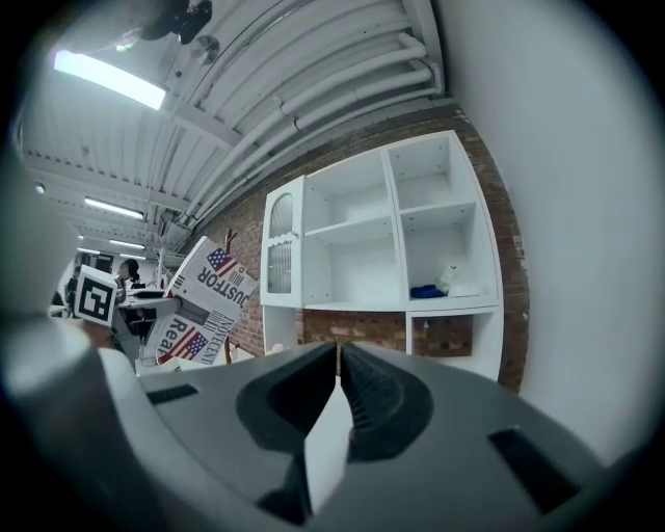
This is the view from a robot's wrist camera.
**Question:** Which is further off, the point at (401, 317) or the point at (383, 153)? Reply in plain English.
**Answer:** Of the two, the point at (401, 317) and the point at (383, 153), the farther is the point at (401, 317).

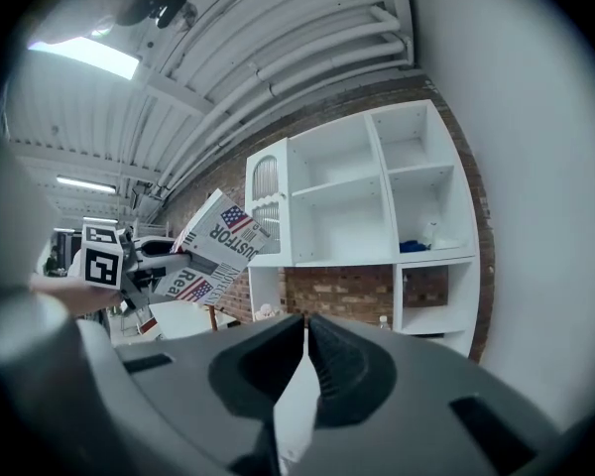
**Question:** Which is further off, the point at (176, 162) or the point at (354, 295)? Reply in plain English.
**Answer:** Of the two, the point at (176, 162) and the point at (354, 295), the farther is the point at (176, 162).

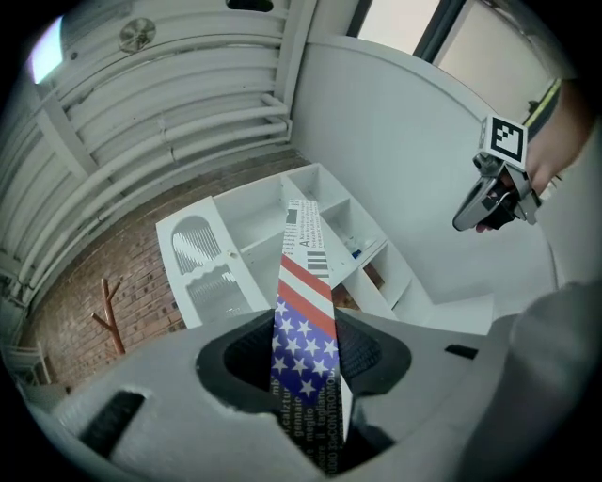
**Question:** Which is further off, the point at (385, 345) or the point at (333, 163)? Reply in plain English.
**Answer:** Of the two, the point at (385, 345) and the point at (333, 163), the farther is the point at (333, 163).

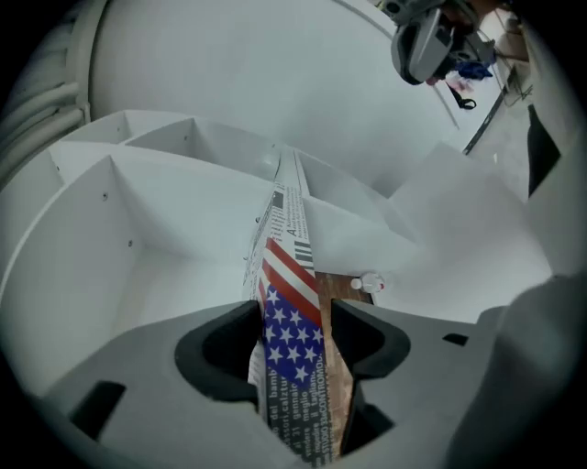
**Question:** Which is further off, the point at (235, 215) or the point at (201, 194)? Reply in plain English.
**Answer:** Of the two, the point at (235, 215) and the point at (201, 194), the farther is the point at (235, 215).

